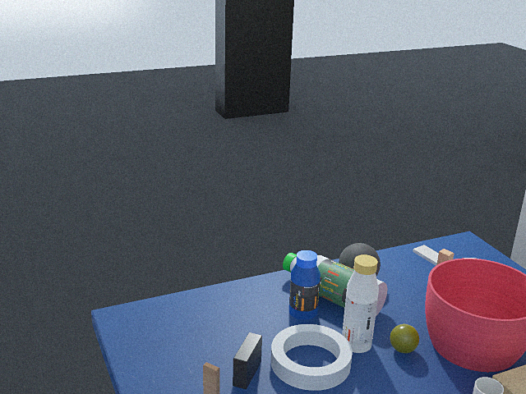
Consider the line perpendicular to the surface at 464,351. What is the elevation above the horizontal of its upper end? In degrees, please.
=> 12
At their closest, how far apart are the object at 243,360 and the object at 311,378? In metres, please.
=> 0.013
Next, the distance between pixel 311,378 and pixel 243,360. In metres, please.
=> 0.090
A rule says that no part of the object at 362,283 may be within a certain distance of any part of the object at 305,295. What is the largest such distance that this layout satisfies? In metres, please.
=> 0.059
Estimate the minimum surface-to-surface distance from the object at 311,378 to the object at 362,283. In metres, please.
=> 0.006
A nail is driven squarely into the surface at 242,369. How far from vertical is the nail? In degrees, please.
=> 90
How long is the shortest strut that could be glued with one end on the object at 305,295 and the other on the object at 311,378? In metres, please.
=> 0.042
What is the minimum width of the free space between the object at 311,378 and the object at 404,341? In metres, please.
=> 0.061
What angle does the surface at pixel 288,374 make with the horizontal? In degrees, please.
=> 89
